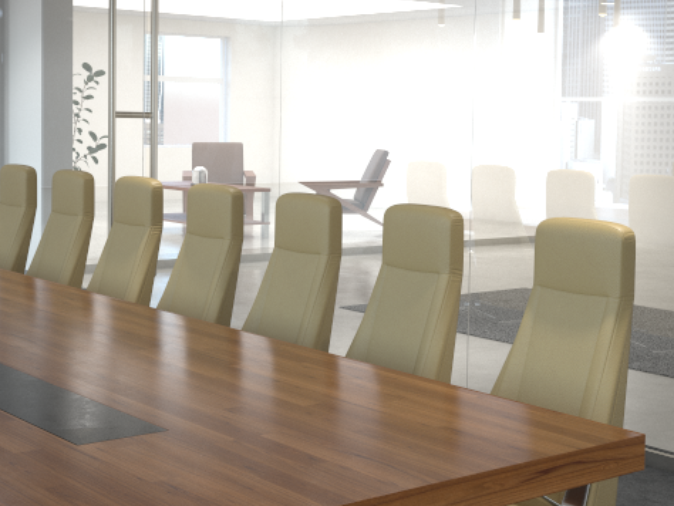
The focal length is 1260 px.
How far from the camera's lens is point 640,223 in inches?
250

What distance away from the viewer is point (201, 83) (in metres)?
9.76

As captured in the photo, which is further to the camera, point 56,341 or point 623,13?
point 623,13

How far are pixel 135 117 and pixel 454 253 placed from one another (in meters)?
6.20

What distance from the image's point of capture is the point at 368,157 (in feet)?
26.7

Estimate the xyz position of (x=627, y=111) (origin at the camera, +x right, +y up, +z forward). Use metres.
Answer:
(1.50, 0.73, 6.38)

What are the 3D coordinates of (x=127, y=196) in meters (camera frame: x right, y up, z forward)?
(-1.13, 0.31, 6.97)

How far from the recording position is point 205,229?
6.33m

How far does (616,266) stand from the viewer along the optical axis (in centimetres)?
430

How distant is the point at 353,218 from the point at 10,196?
2184 mm

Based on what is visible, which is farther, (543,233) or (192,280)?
(192,280)

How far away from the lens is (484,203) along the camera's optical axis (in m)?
7.28

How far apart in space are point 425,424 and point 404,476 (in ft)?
1.73

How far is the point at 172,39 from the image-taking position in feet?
33.0

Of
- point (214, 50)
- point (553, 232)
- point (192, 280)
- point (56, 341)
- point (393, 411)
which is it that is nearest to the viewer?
point (393, 411)

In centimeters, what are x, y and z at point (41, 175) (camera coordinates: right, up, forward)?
(-277, 74, 1216)

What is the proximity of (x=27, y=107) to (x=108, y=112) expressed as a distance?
7.07 feet

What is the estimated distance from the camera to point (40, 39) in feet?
39.8

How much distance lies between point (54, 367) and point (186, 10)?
5.99 meters

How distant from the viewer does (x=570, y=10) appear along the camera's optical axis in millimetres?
6654

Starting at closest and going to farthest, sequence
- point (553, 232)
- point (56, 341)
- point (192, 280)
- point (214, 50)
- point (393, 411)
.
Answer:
point (393, 411) → point (553, 232) → point (56, 341) → point (192, 280) → point (214, 50)

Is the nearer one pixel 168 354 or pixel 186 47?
pixel 168 354

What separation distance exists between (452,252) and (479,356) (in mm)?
2578
